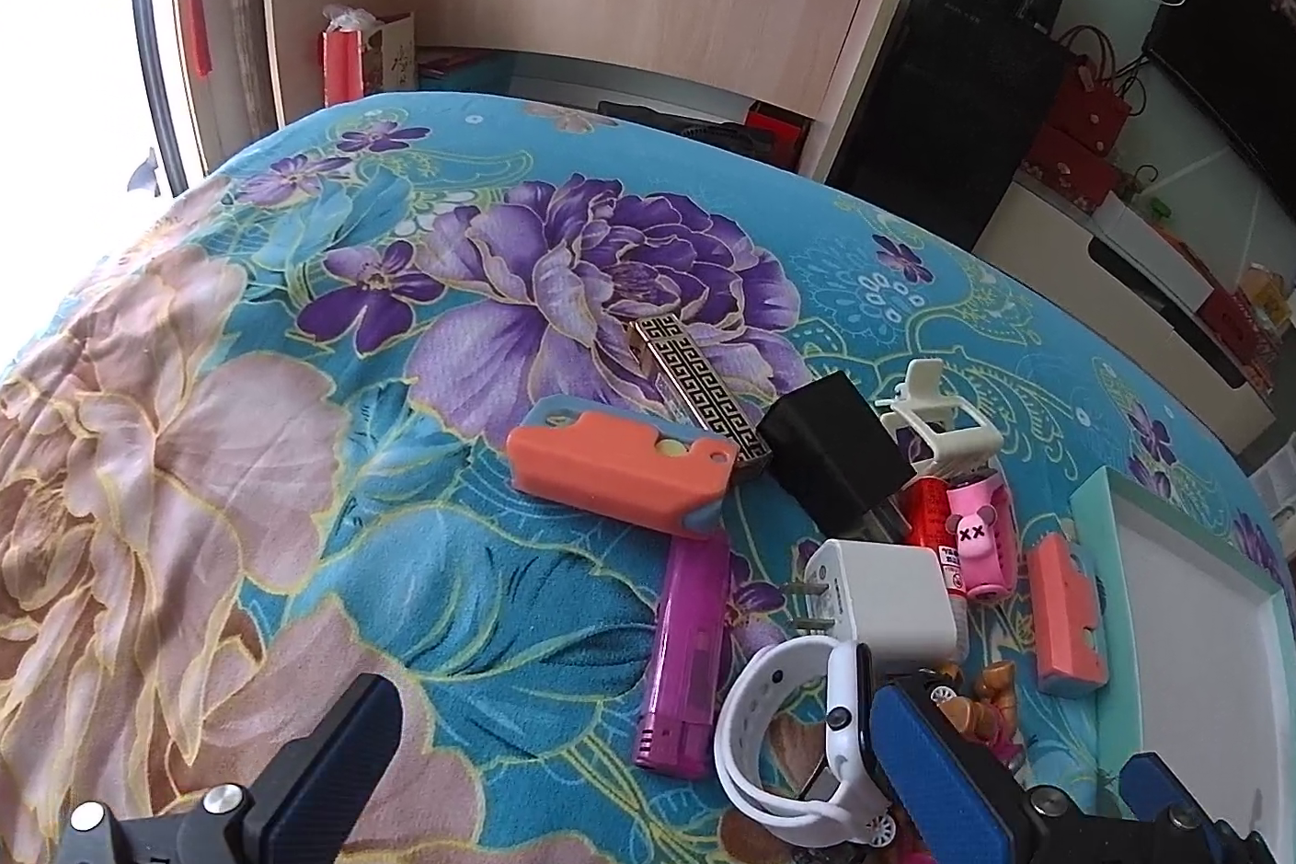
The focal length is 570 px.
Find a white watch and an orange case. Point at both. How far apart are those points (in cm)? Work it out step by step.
White watch: pixel (777, 672), depth ≈ 15.7 cm
Orange case: pixel (599, 460), depth ≈ 16.8 cm
Gap across the image ≈ 8.1 cm
Depth gap = 16.8 − 15.7 = 1.1 cm
Distance = √(gap across the image² + depth gap²) = √(8.1² + 1.1²) = 8.2 cm
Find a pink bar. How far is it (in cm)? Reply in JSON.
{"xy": [675, 726], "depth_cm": 14.2}
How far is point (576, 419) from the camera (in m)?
0.18
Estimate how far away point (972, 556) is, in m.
0.17
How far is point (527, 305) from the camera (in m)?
0.23
